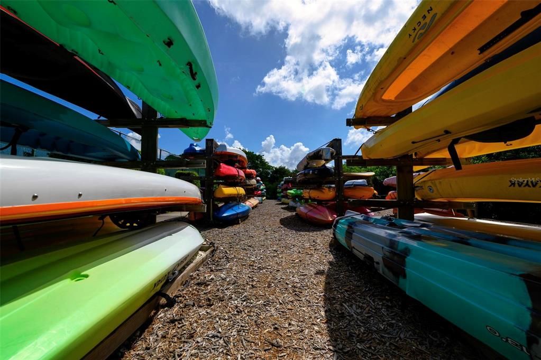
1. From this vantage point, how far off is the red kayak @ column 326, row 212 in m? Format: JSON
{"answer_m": 4.61}
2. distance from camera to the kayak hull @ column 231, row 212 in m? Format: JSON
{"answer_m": 4.80}
